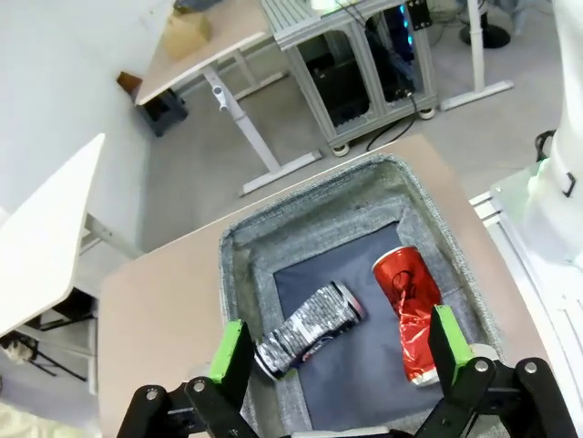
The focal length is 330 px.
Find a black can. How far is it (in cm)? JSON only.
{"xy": [309, 328], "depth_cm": 32.0}
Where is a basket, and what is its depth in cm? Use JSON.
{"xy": [239, 275], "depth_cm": 37.1}
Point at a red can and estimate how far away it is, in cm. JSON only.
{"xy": [411, 310], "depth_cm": 26.7}
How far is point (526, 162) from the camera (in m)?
1.213
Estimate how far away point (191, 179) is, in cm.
207.6
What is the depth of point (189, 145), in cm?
231.0
